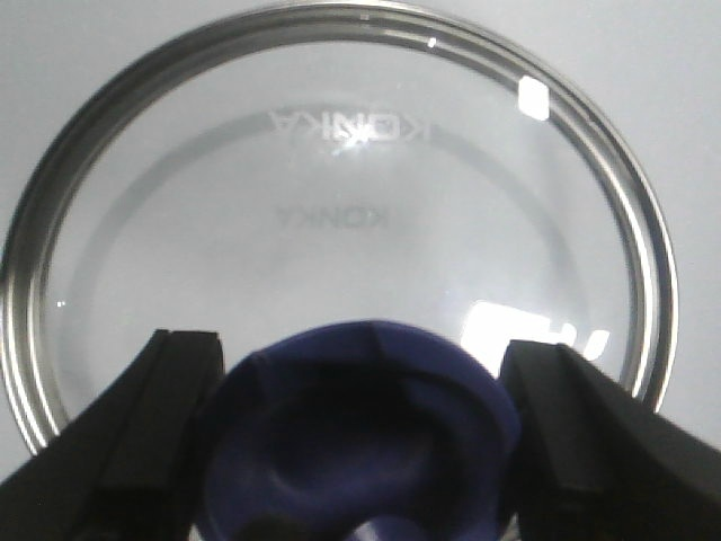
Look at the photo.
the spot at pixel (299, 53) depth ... 16.8 centimeters
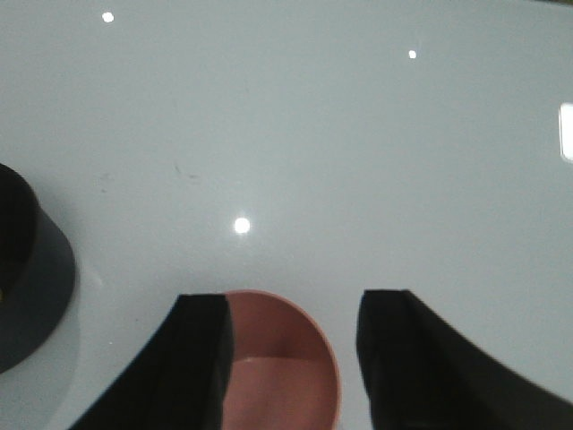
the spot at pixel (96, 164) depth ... 48.1 centimeters
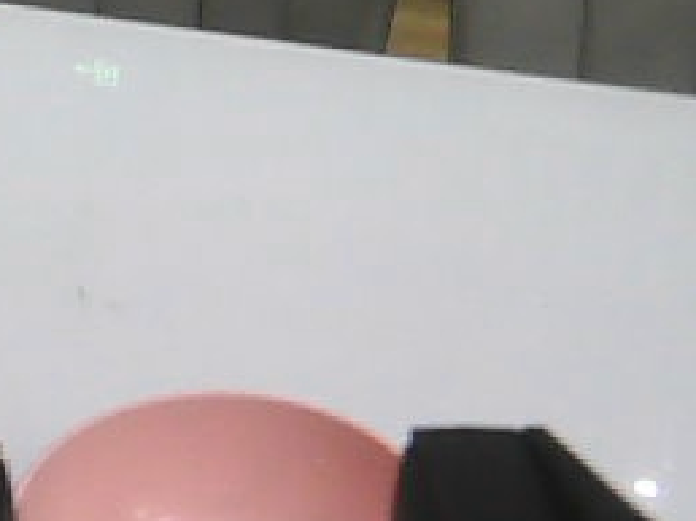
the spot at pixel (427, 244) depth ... 70.6 centimeters
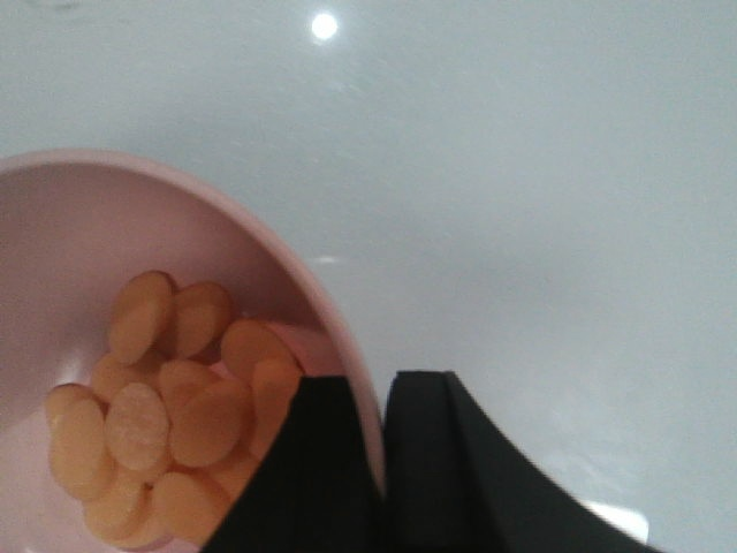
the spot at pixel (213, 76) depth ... 24.4 centimeters
